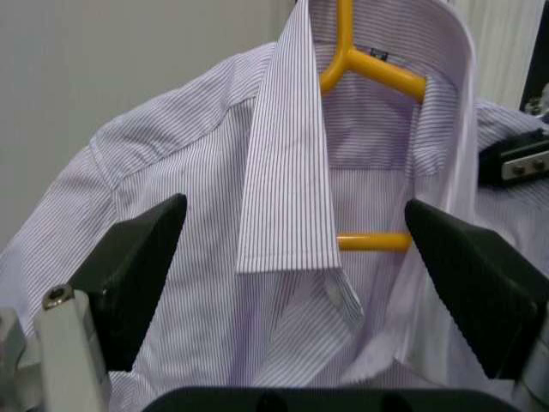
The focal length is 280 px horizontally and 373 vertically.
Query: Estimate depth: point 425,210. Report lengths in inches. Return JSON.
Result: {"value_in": 4.5}
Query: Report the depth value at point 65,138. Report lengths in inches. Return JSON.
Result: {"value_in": 19.2}
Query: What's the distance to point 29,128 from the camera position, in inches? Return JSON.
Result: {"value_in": 18.2}
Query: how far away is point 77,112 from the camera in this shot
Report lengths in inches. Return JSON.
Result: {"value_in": 19.7}
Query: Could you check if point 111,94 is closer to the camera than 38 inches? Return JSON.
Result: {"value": true}
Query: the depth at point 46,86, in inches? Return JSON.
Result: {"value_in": 18.7}
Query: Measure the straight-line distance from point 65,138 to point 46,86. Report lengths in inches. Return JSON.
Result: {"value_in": 2.8}
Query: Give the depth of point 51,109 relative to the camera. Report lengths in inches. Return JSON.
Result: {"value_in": 18.8}
